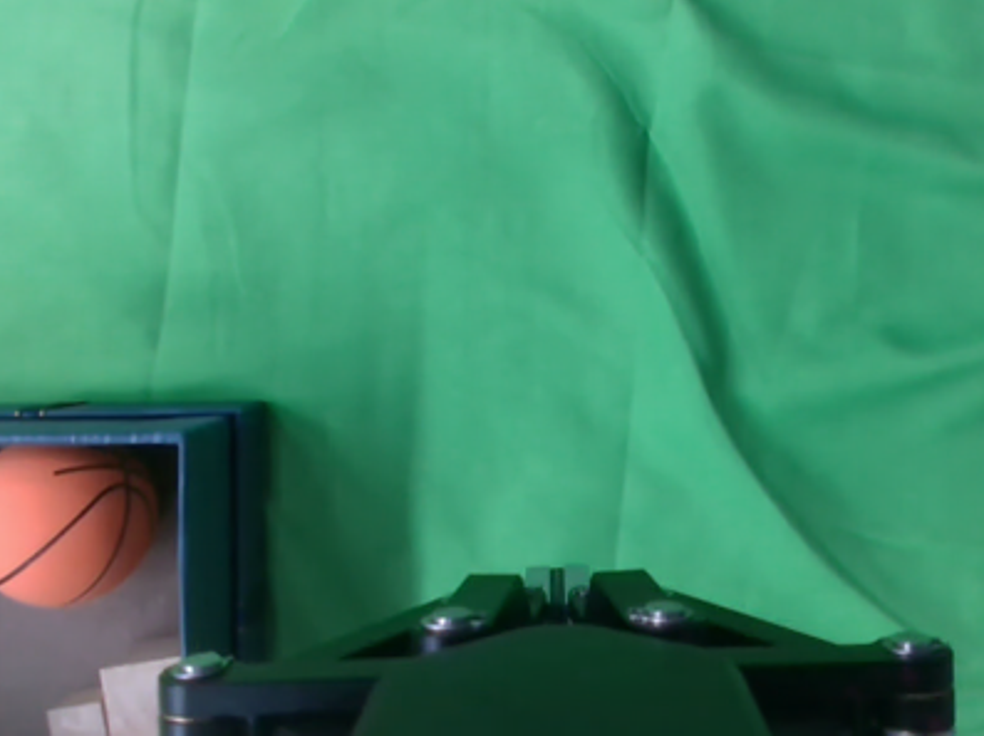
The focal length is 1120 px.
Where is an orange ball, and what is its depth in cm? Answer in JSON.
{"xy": [60, 509], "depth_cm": 35.6}
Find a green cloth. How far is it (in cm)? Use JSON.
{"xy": [737, 194], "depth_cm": 42.5}
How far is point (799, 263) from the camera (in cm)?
42.5
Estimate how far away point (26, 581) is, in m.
0.35
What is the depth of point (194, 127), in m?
0.42
